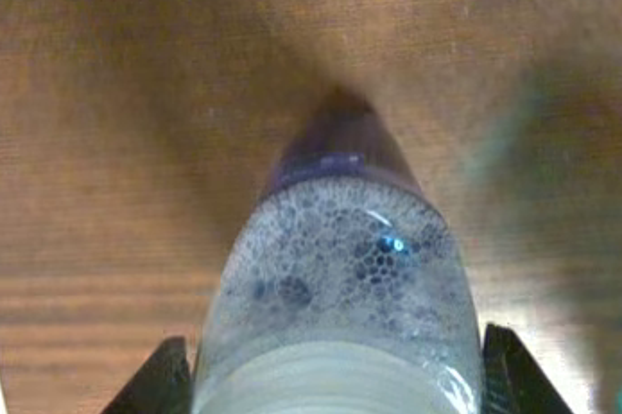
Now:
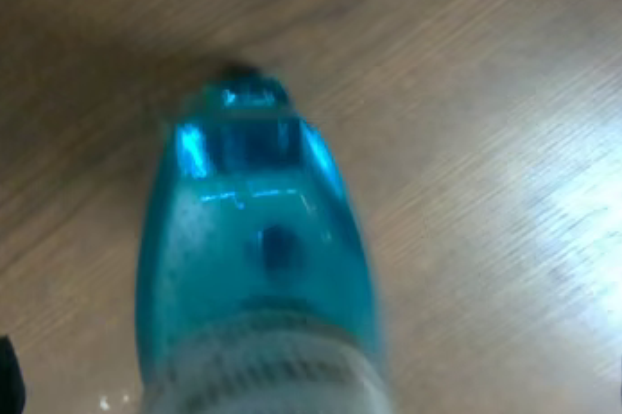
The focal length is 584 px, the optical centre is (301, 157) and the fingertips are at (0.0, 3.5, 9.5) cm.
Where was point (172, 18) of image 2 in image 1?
out of view
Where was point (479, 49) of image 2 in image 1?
out of view
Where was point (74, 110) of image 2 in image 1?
[605, 244]
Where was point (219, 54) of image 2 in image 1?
out of view
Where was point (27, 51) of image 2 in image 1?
[610, 172]
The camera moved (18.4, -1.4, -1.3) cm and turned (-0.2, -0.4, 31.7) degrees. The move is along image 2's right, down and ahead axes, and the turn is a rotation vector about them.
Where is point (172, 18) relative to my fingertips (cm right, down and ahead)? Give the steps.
In image 1: out of view, so can't triangulate
Depth ≈ 20.2 cm
Right of the camera = (x - centre x) * depth / focal length = (172 - 301) * 20.2 / 584 = -4.5 cm
Down from the camera = (y - centre y) * depth / focal length = (18 - 157) * 20.2 / 584 = -4.8 cm
From the fingertips = (right, down, depth) - fingertips = (-4.5, -4.8, 20.2) - (0.0, 3.5, 9.5) = (-4.5, -8.3, 10.7) cm
Between the fingers? no
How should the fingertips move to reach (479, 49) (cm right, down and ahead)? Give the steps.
In image 1: out of view, so can't triangulate
Depth ≈ 21.1 cm
Right of the camera = (x - centre x) * depth / focal length = (479 - 301) * 21.1 / 584 = 6.4 cm
Down from the camera = (y - centre y) * depth / focal length = (49 - 157) * 21.1 / 584 = -3.9 cm
From the fingertips = (right, down, depth) - fingertips = (6.4, -3.9, 21.1) - (0.0, 3.5, 9.5) = (6.4, -7.4, 11.6) cm
Between the fingers? no
